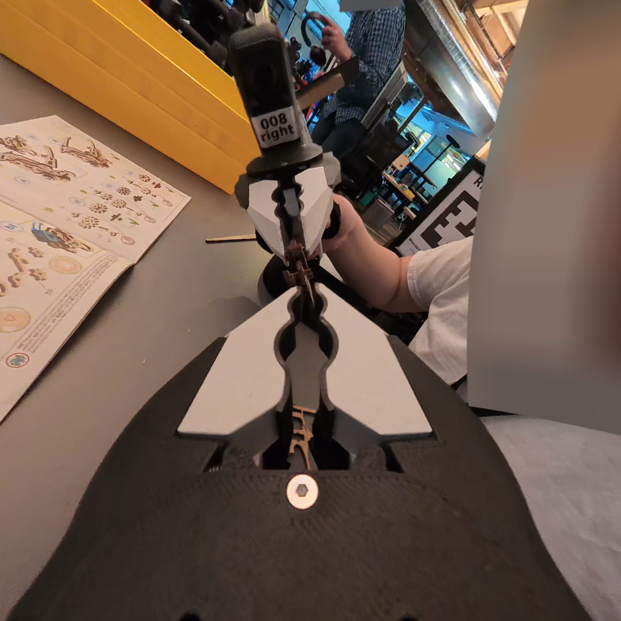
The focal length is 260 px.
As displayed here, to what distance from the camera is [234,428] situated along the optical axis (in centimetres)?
6.5

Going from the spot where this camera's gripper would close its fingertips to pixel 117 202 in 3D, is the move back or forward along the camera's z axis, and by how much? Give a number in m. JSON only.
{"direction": "forward", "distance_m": 0.093}

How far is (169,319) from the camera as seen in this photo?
0.675 ft

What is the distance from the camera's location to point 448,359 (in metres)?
0.320

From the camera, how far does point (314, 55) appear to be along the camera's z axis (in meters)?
1.643

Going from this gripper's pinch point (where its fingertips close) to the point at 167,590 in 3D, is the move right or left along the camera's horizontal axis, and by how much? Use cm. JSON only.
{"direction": "left", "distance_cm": 2.1}

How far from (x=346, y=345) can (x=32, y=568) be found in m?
0.150

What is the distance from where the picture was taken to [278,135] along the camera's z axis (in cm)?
24.8

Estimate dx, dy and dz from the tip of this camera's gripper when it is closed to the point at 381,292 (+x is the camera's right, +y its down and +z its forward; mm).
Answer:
(119, -15, 279)

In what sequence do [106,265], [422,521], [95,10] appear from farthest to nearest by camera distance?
[95,10]
[106,265]
[422,521]

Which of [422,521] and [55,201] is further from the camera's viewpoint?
[55,201]

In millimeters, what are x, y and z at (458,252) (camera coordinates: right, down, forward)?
(210, -82, 368)

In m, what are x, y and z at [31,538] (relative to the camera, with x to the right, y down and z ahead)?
(-0.113, 0.092, 0.105)

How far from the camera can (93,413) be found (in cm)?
14.2

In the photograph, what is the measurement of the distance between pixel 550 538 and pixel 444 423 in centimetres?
25.6

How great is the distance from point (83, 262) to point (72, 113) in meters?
0.246

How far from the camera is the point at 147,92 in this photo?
303 mm

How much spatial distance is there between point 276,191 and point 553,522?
1.117ft

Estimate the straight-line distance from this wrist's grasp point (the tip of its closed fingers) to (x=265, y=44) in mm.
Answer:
185

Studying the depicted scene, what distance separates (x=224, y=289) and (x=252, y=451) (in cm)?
21.6

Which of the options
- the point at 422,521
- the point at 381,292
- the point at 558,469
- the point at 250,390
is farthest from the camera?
the point at 381,292

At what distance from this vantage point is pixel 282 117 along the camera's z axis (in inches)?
9.22

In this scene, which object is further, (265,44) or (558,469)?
(558,469)

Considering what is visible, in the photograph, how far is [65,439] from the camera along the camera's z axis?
0.128 m

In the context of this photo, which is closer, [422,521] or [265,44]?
[422,521]

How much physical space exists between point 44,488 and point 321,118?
200.6cm

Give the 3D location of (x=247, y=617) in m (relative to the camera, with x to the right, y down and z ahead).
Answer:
(-0.009, 0.044, 0.037)
